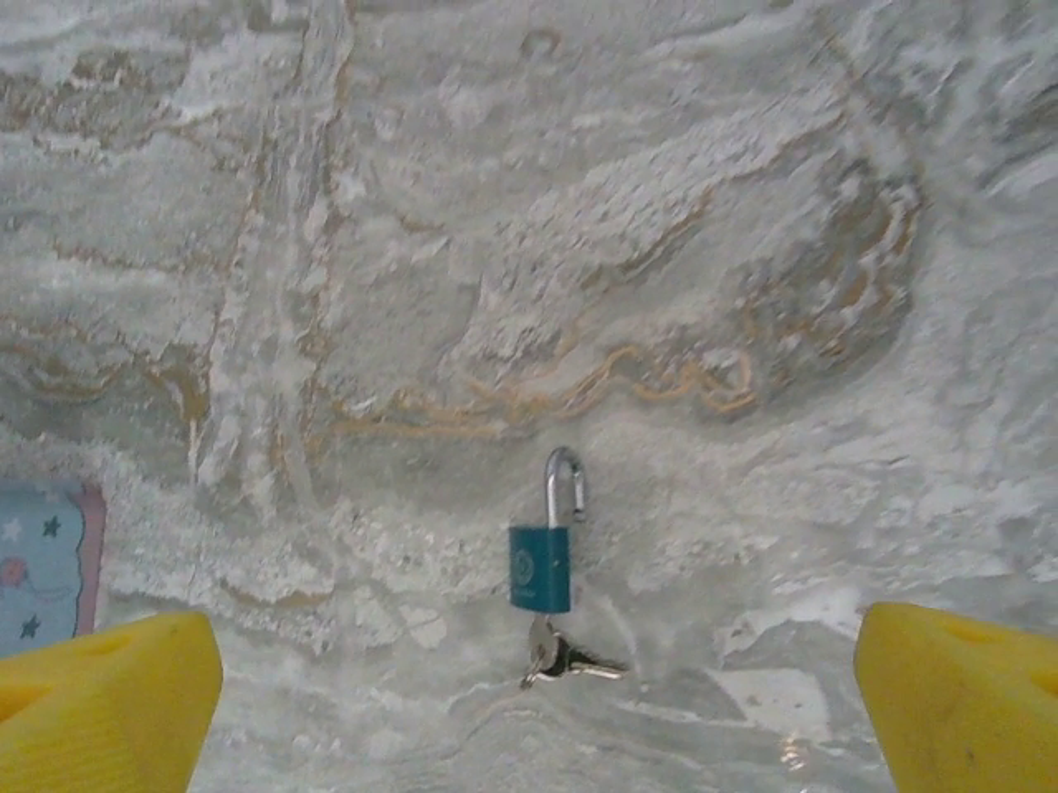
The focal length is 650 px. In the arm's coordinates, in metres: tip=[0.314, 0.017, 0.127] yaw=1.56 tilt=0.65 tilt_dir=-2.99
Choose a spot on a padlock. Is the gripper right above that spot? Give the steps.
Padlock: at (541, 567)
Spot straight below the gripper: (582, 574)
Offset right in the image ≈ -0.012 m
Offset up in the image ≈ 0.004 m
Image right, in the arm's axes = (cos(yaw), sin(yaw)) = (cos(1.56), sin(1.56)) = (0.011, 1.000)
Image up, in the arm's axes = (-sin(yaw), cos(yaw)) = (-1.000, 0.011)
Move = offset right · image right + offset up · image up = -0.012 · (0.011, 1.000) + 0.004 · (-1.000, 0.011) = (-0.004, -0.012) m
New position = tip + move = (0.314, 0.017) + (-0.004, -0.012) = (0.310, 0.005) m
Distance to move = √((-0.004)² + (-0.012)²) = 0.013 m
Lined up (within 0.02 m)? 0.013 < 0.02, so yes
